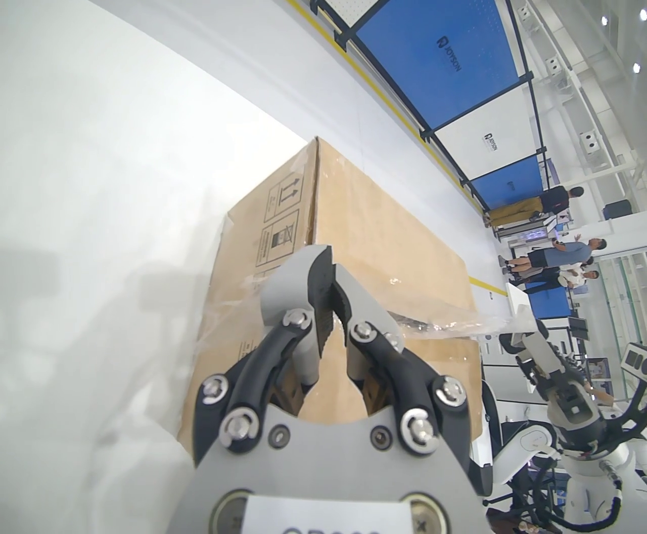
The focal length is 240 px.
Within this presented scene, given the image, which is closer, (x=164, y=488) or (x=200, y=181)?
(x=164, y=488)

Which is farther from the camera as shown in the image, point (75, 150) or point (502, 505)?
point (502, 505)

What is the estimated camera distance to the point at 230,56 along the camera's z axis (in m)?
1.018

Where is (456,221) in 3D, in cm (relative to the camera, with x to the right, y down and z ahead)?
(161.5, -58.5, 307.8)

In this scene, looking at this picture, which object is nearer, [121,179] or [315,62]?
[121,179]

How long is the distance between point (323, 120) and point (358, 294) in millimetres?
1626

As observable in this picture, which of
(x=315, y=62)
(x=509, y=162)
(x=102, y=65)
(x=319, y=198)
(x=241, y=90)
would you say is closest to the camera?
(x=319, y=198)

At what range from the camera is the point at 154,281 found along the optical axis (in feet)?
0.725

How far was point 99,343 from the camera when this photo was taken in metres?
0.184

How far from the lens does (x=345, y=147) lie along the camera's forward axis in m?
1.574

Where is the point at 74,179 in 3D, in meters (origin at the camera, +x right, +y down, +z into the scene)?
(-0.219, -0.075, 0.191)

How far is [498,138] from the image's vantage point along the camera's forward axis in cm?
281.8

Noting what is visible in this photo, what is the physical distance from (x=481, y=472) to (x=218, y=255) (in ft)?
6.622

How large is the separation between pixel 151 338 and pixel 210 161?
0.673 ft

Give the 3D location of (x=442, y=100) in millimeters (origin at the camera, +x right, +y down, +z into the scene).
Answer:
(1133, -1684, 2369)

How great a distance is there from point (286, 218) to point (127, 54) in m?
0.282

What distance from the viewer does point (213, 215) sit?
273 millimetres

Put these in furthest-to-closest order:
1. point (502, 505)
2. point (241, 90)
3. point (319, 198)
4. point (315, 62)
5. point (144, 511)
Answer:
point (502, 505)
point (315, 62)
point (241, 90)
point (144, 511)
point (319, 198)

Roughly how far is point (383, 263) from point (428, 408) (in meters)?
0.132

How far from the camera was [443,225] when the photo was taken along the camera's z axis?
8.775ft

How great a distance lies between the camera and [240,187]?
1.007ft

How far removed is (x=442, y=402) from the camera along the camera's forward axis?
0.066 m

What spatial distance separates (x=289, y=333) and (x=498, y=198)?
511.4cm
